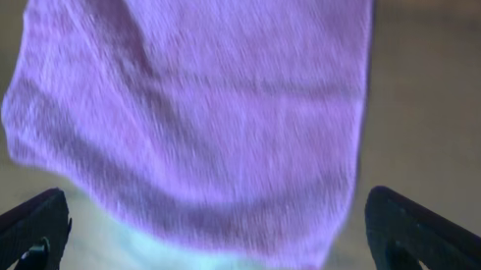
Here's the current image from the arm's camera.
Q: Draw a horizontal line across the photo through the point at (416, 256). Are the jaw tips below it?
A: No.
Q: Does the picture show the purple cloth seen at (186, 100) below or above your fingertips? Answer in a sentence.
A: The purple cloth seen at (186, 100) appears above the fingertips in the picture.
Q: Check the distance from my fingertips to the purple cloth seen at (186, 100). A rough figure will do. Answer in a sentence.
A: The distance separating the purple cloth from the fingertips is 162 mm.
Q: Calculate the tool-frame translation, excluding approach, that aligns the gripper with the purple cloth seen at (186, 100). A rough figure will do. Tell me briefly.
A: Shift 22 mm to the left and 38 mm down.
